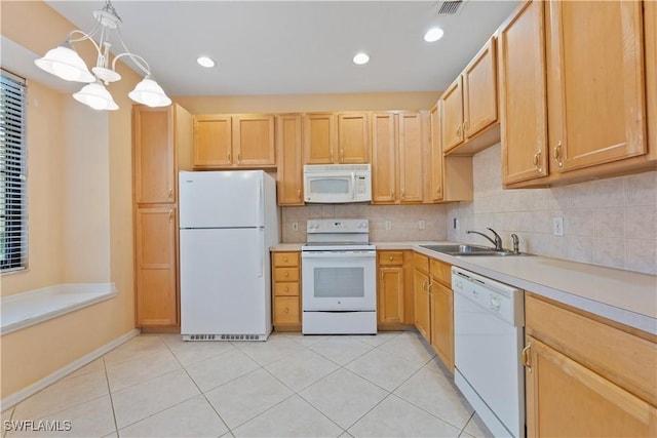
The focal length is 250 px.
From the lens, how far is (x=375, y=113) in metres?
2.87

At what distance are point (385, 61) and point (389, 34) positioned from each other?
366mm

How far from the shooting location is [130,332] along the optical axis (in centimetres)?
251

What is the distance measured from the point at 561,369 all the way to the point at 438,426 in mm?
815

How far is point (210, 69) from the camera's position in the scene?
2.61 m

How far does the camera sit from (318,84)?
2920 mm

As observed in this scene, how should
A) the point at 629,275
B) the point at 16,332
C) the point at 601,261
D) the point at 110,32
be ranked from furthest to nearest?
the point at 110,32, the point at 16,332, the point at 601,261, the point at 629,275

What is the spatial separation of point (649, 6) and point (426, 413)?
1.99m

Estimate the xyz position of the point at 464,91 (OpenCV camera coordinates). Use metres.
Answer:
(1.07, -1.00, 1.99)

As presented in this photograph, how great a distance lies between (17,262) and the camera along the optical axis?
2027 mm

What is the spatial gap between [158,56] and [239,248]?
6.49 ft

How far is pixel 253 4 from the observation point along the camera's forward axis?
1823 mm

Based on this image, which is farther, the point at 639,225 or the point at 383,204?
the point at 383,204

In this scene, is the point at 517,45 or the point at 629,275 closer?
the point at 629,275

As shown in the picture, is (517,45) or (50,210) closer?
(517,45)

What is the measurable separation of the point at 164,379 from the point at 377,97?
347 centimetres

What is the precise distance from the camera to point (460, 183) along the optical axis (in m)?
2.51

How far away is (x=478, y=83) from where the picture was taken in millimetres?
1788

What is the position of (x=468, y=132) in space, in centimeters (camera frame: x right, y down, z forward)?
(109, -67, 196)

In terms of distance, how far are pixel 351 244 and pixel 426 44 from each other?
1992 millimetres

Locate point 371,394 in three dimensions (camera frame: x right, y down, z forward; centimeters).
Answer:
(28, 115, 166)

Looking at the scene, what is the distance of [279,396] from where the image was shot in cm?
165

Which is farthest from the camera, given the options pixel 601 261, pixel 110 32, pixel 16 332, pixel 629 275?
pixel 110 32
